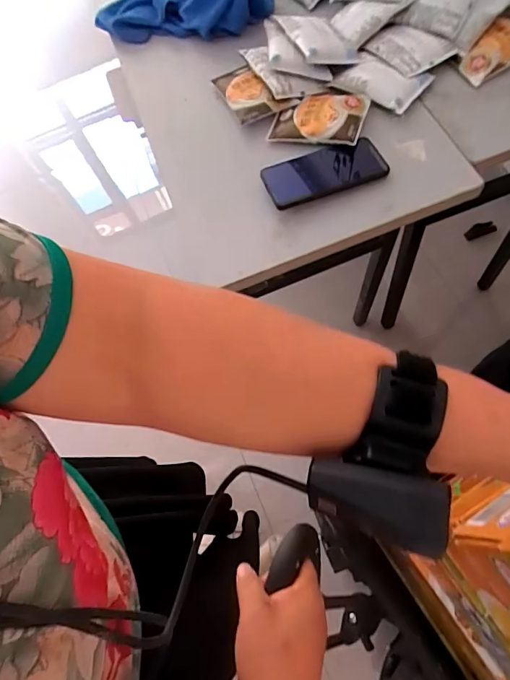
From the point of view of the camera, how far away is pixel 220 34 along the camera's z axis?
0.737 m

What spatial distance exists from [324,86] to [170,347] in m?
0.579

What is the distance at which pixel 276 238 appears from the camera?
1.905 feet

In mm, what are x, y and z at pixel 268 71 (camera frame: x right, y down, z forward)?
(20, -394, 620)

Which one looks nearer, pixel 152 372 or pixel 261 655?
pixel 152 372

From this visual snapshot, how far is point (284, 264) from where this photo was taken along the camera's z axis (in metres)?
0.569

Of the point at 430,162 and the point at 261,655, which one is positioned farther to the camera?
the point at 430,162

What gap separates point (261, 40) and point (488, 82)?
1.160 feet

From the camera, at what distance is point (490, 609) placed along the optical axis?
46.5cm

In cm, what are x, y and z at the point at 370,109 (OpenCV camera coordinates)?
(16.5, -33.0, 60.5)

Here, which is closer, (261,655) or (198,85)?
(261,655)

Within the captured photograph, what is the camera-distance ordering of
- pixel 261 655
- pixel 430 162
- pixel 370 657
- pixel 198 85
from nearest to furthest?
pixel 261 655, pixel 430 162, pixel 198 85, pixel 370 657

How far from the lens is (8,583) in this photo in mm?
181

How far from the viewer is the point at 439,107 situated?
24.16 inches

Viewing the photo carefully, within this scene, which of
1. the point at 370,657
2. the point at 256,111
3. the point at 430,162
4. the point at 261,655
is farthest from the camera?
the point at 370,657

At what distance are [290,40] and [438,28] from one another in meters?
0.215

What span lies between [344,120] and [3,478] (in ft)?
1.961

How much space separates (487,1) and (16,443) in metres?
0.803

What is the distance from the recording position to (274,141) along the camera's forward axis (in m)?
0.636

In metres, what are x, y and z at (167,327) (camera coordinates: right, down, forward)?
(-0.047, -0.007, 0.227)

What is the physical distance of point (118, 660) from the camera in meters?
0.319

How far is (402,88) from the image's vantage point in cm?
60.2

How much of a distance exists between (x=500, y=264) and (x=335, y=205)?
0.853 meters
